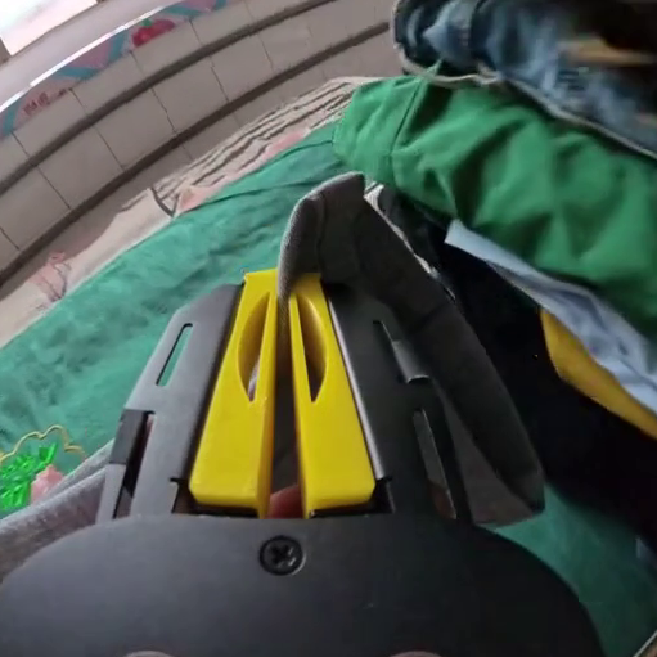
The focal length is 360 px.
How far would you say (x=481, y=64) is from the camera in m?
0.166

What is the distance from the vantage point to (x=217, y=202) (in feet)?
2.329

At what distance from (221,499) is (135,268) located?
70.8cm

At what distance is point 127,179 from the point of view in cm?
134.2

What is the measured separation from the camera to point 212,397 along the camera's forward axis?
0.078 metres

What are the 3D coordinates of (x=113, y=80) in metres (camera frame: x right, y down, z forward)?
(-0.853, -0.977, 1.074)

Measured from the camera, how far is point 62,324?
2.021ft

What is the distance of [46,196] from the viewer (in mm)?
1143

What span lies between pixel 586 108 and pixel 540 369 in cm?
19.0

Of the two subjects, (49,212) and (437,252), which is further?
(49,212)

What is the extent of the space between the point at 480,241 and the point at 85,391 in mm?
605

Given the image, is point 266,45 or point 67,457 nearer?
point 67,457

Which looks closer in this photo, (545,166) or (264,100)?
(545,166)

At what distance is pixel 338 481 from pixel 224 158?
0.977m

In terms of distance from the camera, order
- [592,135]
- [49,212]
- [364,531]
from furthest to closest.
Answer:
1. [49,212]
2. [592,135]
3. [364,531]

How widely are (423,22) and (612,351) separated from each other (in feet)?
0.727

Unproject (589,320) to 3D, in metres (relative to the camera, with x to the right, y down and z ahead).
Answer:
(0.141, 0.000, 0.170)

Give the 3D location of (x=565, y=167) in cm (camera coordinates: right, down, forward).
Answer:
(11.9, -7.5, 14.8)

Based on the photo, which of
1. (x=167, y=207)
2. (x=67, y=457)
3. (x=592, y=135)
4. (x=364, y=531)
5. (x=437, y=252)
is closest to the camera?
(x=364, y=531)

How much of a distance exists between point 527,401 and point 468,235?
139 millimetres

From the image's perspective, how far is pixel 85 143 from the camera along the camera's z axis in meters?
1.140

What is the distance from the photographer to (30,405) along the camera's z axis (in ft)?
1.739

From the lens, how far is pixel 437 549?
0.051 m
